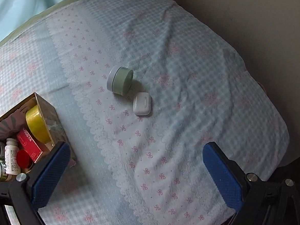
Between the checked bedsheet near (186, 47) and the white pill bottle near (12, 156), what's closest to the camera? Reply in plain English. In this photo, of the checked bedsheet near (186, 47) and the white pill bottle near (12, 156), the one closer to the camera is the white pill bottle.
To pick up the white earbud case near (142, 104), how wide is it across? Reply in plain English. A grasp on the white earbud case near (142, 104) requires a jaw opening of about 45 millimetres.
I'd like the distance from the camera to the small green jar near (121, 80). Reply in plain English. Looking through the camera, the small green jar near (121, 80) is about 360 millimetres away.
